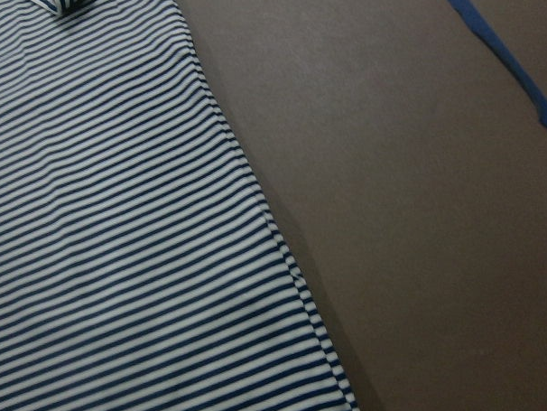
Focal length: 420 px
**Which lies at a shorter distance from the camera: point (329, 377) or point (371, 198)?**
Point (329, 377)

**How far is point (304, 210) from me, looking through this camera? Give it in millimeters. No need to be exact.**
About 224 mm

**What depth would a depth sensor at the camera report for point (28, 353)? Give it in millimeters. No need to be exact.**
About 227 mm

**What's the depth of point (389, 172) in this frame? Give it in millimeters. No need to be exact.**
About 220 mm

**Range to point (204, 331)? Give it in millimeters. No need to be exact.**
About 209 mm

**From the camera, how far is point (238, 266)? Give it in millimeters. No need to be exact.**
About 214 mm

